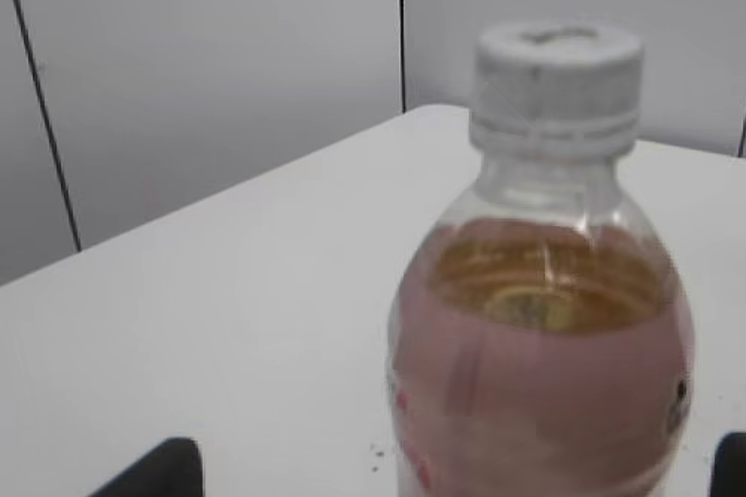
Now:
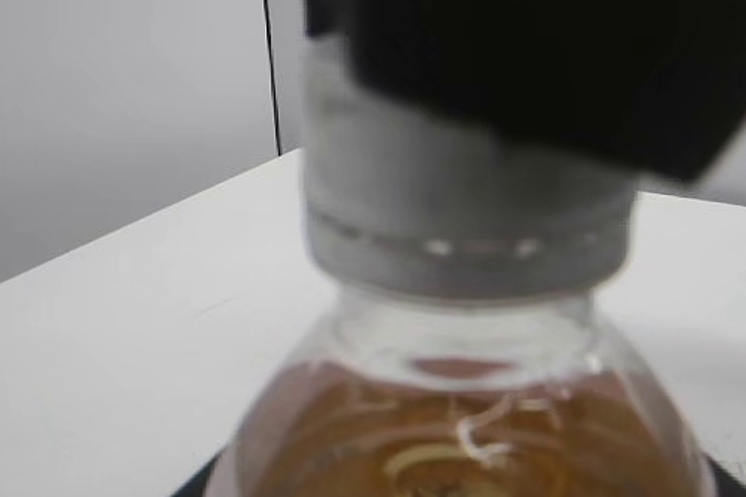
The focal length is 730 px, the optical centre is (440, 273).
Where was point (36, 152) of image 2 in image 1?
[205, 104]
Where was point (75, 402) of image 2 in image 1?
[243, 304]
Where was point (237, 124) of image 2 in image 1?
[368, 85]
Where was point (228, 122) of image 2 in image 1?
[361, 83]
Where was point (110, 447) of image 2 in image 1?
[271, 338]
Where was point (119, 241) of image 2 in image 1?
[271, 182]
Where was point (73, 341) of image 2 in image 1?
[239, 259]
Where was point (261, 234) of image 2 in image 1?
[387, 182]
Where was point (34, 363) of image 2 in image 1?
[211, 273]
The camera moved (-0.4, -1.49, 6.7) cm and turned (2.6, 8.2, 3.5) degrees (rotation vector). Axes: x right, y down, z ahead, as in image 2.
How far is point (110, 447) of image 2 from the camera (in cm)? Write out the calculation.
Same point in image 1: (271, 338)
Lens distortion: small
Corrected for the turn = (271, 338) rotated by (-2.6, -8.2, -3.5) degrees = (161, 389)
Disparity in y = 389 - 447 = -58 px
Pixels from centre = 389 - 273 = 116 px
Depth = (focal length · move down - pixels from centre · move ahead) / disparity = (730 · (-1.49) - 116 · 6.7) / (-58) = (-1087.7 - 777.2) / (-58) = -1864.9 / (-58) = 32.2 cm
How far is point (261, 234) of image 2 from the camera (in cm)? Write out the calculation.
Same point in image 1: (387, 182)
Lens distortion: small
Corrected for the turn = (387, 182) rotated by (-2.6, -8.2, -3.5) degrees = (276, 221)
Disparity in x = 276 - 261 = 15 px
Pixels from centre = 276 - 440 = -164 px
Depth = (focal length · move right - pixels from centre · move ahead) / disparity = (730 · (-0.4) - (-164) · 6.7) / 15 = (-292 - (-1098.8)) / 15 = 806.8 / 15 = 53.8 cm
